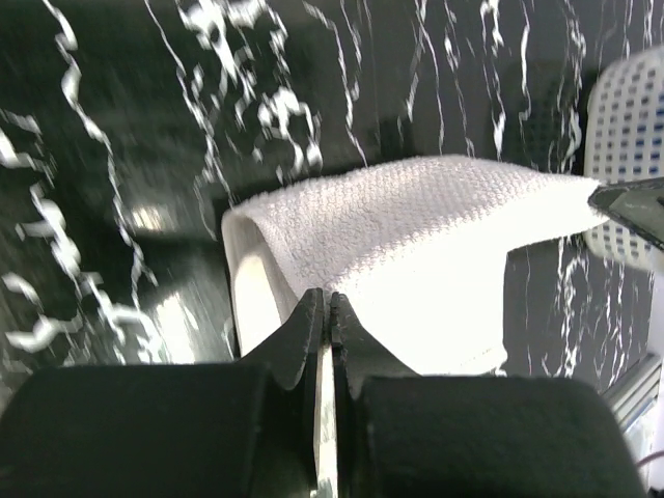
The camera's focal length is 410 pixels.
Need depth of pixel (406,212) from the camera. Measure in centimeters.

19 centimeters.

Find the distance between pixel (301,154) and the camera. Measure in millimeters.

219 millimeters.

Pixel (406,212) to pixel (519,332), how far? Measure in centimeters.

26 centimeters.

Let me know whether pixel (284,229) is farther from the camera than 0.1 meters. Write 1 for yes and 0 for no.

1

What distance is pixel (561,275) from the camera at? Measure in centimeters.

42 centimeters.

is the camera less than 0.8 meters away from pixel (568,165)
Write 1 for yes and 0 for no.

1

